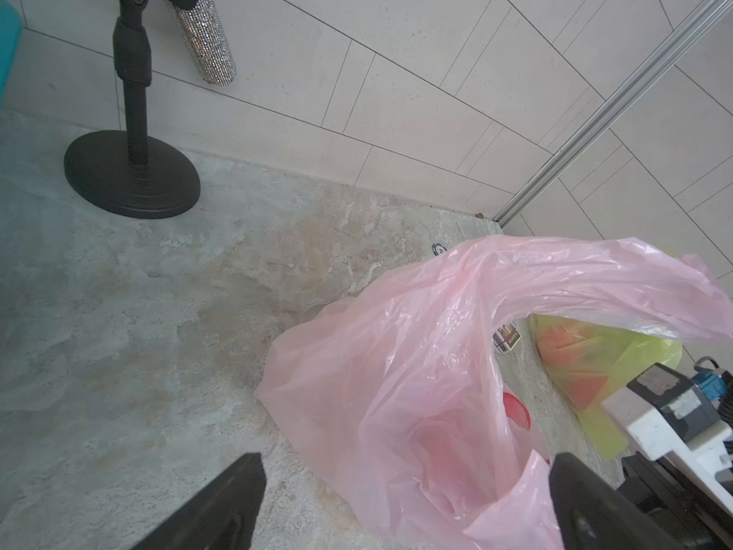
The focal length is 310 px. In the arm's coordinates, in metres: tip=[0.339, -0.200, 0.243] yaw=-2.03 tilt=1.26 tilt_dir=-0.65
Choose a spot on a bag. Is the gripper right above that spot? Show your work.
Bag: at (386, 354)
Going straight down, the gripper lands at: (257, 535)
Offset right in the image ≈ 0.017 m
Offset up in the image ≈ 0.069 m
Image right, in the arm's axes = (cos(yaw), sin(yaw)) = (cos(-2.03), sin(-2.03)) = (-0.443, -0.896)
Image up, in the arm's axes = (-sin(yaw), cos(yaw)) = (0.896, -0.443)
Move = offset right × image right + offset up × image up = 0.017 × (-0.443, -0.896) + 0.069 × (0.896, -0.443) = (0.054, -0.046) m
New position = tip + move = (0.339, -0.200) + (0.054, -0.046) = (0.393, -0.246) m
Length of the move = √(0.054² + (-0.046)²) = 0.071 m
Lined up (within 0.02 m)? 0.071 ≥ 0.02, so no
